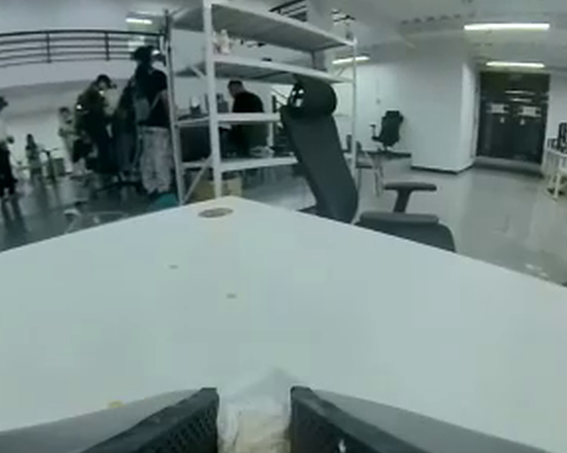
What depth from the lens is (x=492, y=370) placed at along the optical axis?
147 millimetres

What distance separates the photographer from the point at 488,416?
11.9 cm

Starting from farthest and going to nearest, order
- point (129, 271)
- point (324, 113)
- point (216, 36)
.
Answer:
point (216, 36)
point (324, 113)
point (129, 271)

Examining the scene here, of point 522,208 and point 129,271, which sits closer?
point 129,271

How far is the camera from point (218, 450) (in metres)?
0.092

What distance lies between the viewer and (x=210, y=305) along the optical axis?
221 mm

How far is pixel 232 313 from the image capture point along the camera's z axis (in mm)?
212

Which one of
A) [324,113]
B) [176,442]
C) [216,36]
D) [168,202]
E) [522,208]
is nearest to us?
[176,442]

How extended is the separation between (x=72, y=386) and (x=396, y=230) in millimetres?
923

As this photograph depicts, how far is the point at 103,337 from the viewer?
7.02 inches

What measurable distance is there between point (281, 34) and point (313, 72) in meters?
0.491

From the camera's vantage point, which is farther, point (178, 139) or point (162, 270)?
point (178, 139)

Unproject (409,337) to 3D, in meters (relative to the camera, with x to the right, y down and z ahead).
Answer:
(0.083, 0.071, 0.182)

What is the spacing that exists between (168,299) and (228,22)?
2.690 meters

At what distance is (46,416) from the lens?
111mm

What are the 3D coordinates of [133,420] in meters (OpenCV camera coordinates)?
(-0.073, 0.096, 0.120)

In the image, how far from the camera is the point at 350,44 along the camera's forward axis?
3.078 m

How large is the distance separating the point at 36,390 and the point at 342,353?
185 millimetres

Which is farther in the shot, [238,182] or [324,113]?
[238,182]

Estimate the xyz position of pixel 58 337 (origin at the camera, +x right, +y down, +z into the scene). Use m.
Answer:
(-0.162, 0.079, 0.173)

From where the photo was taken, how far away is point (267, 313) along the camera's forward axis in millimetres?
212

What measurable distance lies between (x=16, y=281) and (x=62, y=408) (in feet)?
0.726

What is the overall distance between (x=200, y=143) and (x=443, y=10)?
14.747ft
